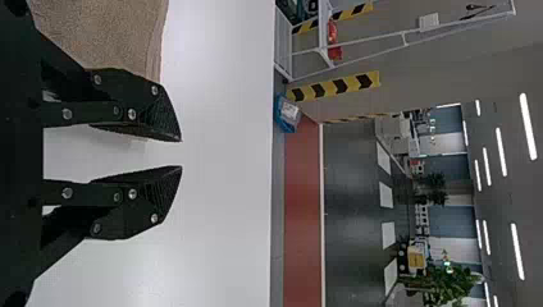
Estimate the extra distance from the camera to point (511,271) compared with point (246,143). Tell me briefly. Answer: Looks like 6.86 m.
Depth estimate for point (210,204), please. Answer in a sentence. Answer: It's about 0.42 m away.
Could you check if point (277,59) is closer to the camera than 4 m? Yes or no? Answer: Yes
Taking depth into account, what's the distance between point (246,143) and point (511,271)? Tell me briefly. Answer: Just about 9.89 m.
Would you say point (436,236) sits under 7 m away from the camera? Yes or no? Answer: No
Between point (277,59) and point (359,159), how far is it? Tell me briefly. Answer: approx 3.16 m
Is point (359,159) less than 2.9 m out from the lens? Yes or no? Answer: No
